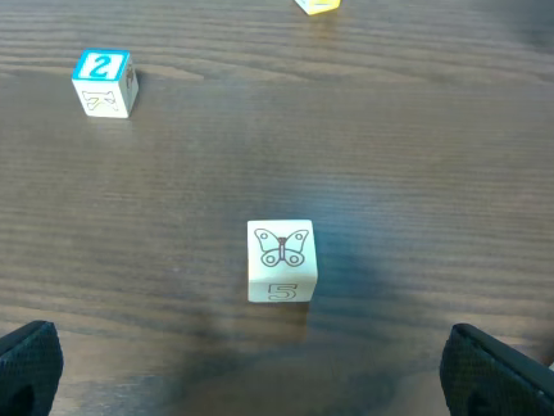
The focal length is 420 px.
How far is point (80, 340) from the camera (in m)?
0.19
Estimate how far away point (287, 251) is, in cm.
18.3
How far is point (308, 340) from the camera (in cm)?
19.4
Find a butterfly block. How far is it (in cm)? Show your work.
Location: (284, 271)
Opposite edges: (281, 221), (283, 301)
Span in the image = √((283 − 281)² + (301 − 221)²) = 80 px
Real span ≈ 3.7 cm
Distance = focal length × real span ÷ span in the image = 420 × 3.7 ÷ 80 = 19.4 cm
